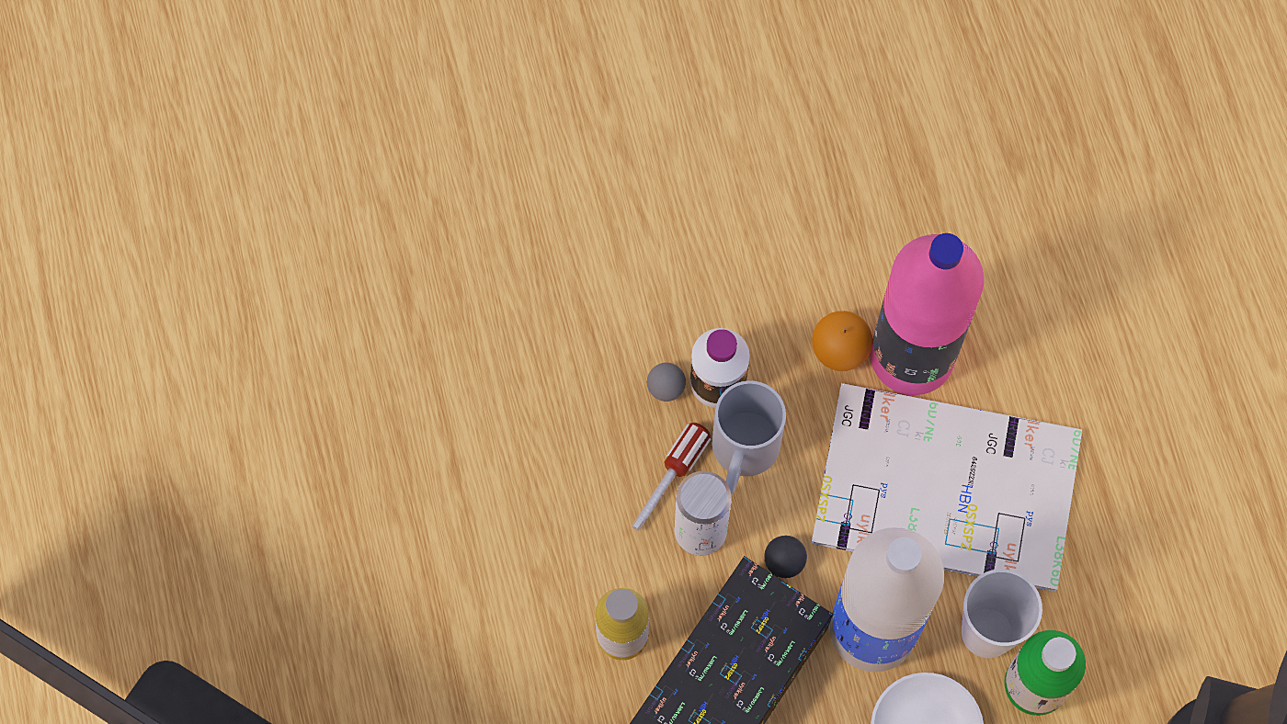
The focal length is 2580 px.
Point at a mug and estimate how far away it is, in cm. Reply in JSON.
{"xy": [747, 430], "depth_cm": 263.0}
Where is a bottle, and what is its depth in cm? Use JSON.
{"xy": [885, 598], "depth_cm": 231.7}
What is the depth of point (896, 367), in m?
2.58
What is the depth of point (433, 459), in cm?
262.4
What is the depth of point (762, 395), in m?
2.57
